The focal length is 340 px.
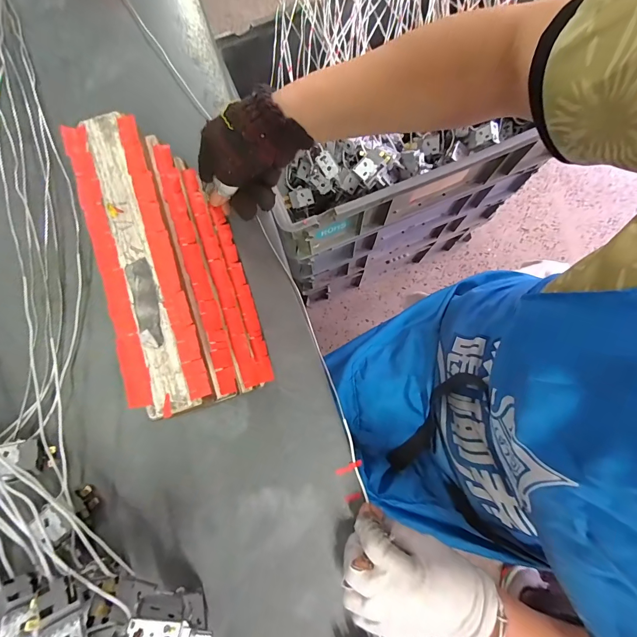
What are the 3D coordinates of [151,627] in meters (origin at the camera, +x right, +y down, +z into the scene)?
(-0.107, 0.198, 0.219)

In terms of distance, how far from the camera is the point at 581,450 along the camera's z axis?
0.210 meters

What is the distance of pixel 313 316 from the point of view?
1083 millimetres

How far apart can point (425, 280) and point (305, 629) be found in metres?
0.950

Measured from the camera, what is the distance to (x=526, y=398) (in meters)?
0.248

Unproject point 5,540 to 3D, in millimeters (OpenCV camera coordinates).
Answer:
(-276, 196, 302)

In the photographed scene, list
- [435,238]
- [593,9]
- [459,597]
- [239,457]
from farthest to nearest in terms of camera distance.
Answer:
[435,238] > [239,457] > [459,597] > [593,9]

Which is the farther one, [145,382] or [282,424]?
[282,424]

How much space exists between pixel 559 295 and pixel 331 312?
0.865 meters

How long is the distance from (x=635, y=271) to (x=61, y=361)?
488 millimetres

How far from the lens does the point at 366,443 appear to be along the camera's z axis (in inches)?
18.16

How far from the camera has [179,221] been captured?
0.995 ft

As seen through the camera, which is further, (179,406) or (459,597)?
(459,597)

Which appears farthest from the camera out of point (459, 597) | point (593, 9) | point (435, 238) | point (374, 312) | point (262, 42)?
point (374, 312)

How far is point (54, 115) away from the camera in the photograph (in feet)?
1.351

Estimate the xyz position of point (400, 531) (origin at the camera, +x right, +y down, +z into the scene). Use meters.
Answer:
(0.076, 0.199, 0.319)

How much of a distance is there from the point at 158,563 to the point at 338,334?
2.628 ft

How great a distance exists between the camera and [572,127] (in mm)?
242

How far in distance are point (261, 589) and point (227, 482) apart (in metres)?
0.099

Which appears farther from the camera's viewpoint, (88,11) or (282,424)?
(88,11)

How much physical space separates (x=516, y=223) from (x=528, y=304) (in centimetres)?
102.0

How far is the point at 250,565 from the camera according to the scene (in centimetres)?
32.2

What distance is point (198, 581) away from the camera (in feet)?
1.067
